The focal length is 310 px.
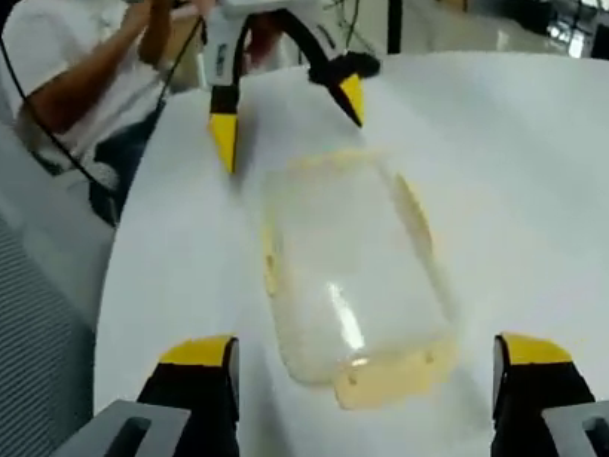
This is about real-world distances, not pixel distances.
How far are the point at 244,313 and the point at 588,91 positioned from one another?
0.615 meters

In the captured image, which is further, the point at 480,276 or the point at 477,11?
the point at 477,11

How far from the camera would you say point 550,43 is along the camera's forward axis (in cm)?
233.5

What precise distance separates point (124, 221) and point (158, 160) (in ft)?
0.291

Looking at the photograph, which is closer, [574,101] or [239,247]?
[239,247]

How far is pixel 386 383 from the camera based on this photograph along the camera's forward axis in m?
0.155

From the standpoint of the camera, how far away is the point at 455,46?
7.375 ft

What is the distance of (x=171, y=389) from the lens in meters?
0.079

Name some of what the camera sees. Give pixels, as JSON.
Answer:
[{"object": "seated person", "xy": [76, 48]}]

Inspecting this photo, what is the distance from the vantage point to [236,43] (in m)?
0.210

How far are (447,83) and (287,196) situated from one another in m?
0.286

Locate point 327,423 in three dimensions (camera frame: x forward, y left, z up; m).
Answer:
(0.146, -0.007, -0.106)

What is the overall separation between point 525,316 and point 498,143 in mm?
194

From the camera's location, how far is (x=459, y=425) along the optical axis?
0.428ft

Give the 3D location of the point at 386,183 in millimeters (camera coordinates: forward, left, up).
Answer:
(252, -68, 37)

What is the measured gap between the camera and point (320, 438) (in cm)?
14.2

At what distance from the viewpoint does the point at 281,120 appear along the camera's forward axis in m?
0.338

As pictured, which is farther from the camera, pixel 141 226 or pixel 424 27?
pixel 424 27
